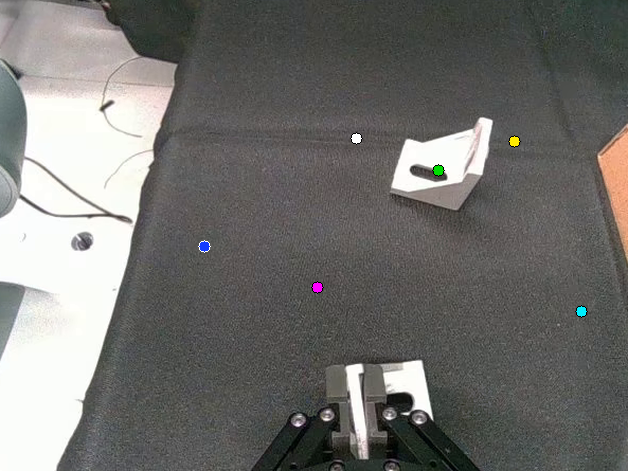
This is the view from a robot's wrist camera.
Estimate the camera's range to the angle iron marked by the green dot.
0.238 m.
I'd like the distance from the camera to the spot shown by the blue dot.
0.225 m.
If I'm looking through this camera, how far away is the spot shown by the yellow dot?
0.254 m.
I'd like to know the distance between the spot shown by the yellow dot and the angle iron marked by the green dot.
0.058 m.
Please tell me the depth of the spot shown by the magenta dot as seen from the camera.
0.217 m.
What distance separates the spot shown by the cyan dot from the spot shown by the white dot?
0.156 m.
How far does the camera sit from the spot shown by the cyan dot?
0.212 m.
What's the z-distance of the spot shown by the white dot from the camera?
0.254 m.
